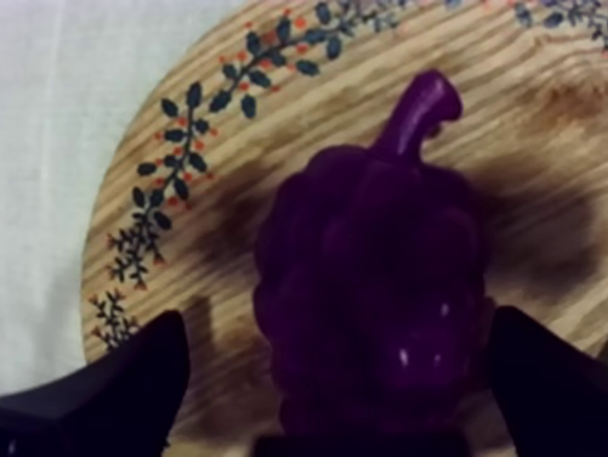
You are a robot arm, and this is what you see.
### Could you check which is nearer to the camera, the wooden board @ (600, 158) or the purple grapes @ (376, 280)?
Pretty sure it's the purple grapes.

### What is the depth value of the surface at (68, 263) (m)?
Roughly 0.195 m from the viewpoint.

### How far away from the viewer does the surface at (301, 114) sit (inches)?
It's roughly 6.1 in from the lens.

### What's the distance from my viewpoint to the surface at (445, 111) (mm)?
It's roughly 118 mm from the lens.

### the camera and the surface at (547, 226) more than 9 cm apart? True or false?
true

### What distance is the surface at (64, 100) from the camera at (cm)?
That's 18.5 cm.

